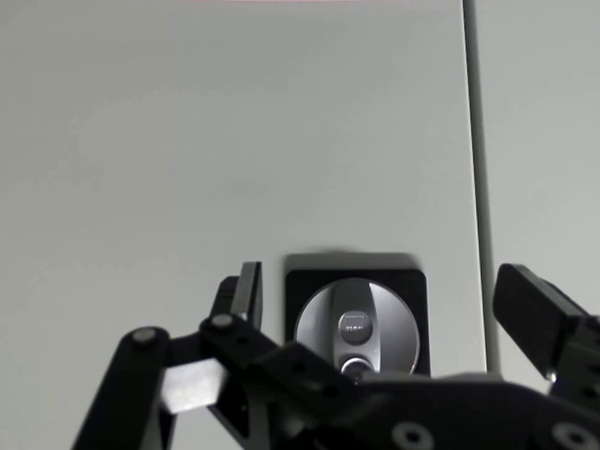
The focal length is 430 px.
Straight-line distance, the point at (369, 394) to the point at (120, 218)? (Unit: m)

0.249 m

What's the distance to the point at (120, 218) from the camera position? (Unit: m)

0.289 m

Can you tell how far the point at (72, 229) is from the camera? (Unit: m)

0.290 m

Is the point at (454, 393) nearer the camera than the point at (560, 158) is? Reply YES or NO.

YES

